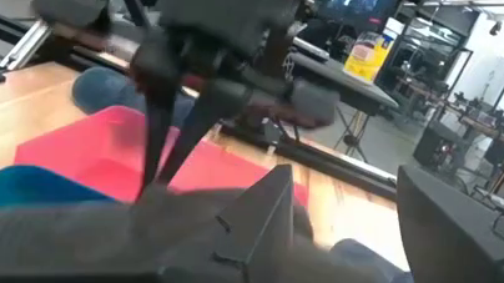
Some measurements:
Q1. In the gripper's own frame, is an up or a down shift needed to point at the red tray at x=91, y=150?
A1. down

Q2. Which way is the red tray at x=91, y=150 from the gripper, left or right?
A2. left

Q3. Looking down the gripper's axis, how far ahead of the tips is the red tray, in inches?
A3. ~12.2 inches

